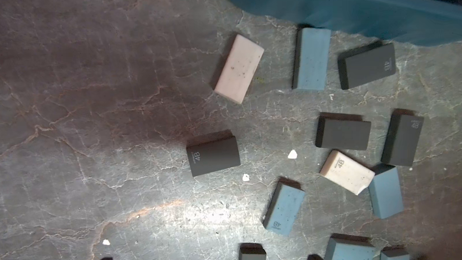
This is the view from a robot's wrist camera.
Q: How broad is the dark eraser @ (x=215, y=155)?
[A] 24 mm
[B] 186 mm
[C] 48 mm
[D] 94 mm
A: A
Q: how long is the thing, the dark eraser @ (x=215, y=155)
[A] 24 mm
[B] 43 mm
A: B
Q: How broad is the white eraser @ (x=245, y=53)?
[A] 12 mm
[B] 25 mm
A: B
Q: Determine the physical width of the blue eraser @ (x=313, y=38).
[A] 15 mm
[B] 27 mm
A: B
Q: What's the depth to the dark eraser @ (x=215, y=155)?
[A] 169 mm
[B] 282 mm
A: A
